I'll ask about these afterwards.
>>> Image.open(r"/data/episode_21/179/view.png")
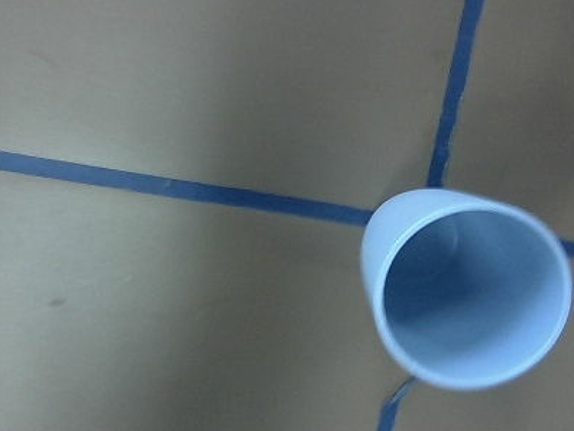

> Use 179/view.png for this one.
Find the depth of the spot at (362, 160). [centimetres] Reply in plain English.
Maybe 39.7 centimeters.
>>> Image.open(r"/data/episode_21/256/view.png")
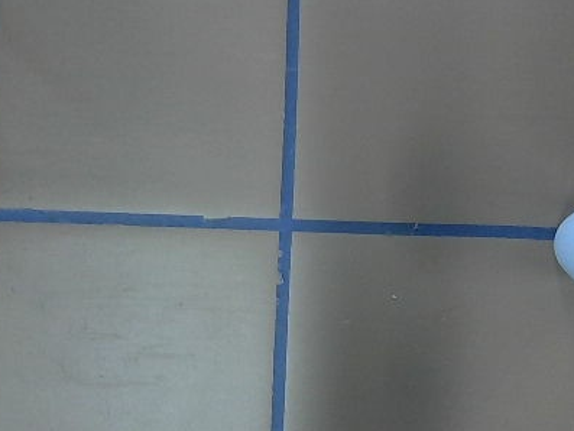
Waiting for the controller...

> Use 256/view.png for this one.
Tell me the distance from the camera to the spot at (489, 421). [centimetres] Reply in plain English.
Approximately 52.2 centimeters.
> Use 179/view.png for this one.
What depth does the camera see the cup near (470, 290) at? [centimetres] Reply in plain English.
Around 37.1 centimeters.
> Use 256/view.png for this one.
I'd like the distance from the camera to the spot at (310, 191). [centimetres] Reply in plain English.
The camera is 52.2 centimeters from the spot at (310, 191).
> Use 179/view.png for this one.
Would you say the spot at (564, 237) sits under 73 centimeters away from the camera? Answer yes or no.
yes
